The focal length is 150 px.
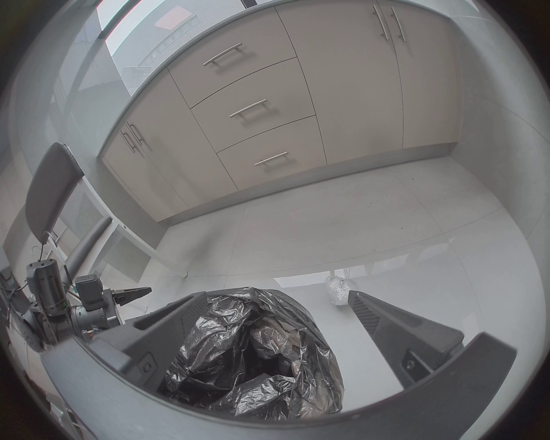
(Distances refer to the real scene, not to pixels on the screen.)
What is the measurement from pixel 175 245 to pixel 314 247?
871 millimetres

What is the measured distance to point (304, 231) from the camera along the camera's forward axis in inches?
22.52

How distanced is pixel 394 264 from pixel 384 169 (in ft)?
1.74

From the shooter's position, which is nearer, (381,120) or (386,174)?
(381,120)

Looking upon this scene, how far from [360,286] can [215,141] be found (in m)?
0.76

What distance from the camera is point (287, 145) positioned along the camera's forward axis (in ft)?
1.89

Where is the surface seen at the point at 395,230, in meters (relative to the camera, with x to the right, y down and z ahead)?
(0.408, 0.033, 0.417)

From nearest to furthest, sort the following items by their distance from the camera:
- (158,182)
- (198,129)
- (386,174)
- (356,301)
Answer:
(356,301), (198,129), (386,174), (158,182)

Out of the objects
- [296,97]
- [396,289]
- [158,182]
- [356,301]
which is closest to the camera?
[356,301]

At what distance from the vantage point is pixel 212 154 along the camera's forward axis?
61.8 cm

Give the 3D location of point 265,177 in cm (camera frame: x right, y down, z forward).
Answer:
(-4.5, -20.7, 69.4)

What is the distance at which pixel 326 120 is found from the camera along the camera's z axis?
1.603 ft

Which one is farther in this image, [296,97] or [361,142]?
[361,142]

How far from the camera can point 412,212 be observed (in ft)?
1.40

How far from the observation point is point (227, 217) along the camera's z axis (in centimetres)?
84.3

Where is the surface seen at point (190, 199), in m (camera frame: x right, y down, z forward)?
(-0.513, -0.128, 0.816)

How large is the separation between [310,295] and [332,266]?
0.365 feet

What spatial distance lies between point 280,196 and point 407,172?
2.209 ft

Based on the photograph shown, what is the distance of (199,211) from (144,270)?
2.009 feet

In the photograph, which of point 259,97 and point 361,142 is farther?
point 361,142

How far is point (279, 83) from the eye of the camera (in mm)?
406

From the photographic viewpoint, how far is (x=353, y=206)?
56.0 cm

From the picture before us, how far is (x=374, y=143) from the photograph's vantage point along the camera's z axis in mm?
525
